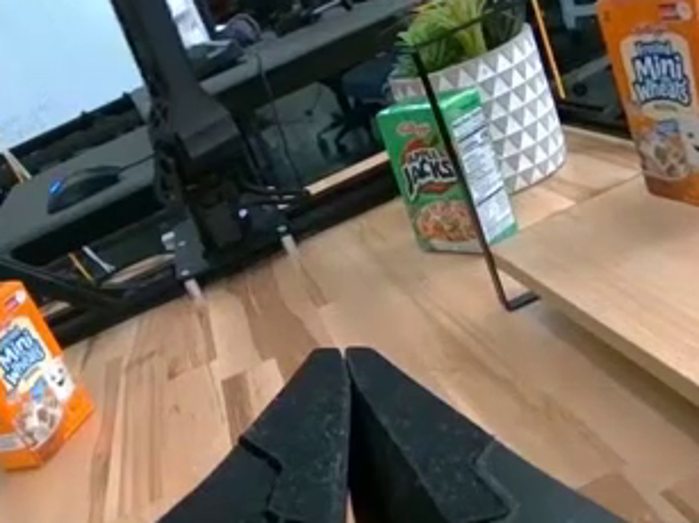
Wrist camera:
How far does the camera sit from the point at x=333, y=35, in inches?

Maybe 44.6 in.

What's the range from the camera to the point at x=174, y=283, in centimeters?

I'd estimate 76.2 cm.

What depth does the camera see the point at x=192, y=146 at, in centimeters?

Roughly 68.8 cm from the viewpoint.

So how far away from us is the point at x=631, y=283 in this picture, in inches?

That's 15.2 in.

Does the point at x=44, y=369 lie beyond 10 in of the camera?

Yes

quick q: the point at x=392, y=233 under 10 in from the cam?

No

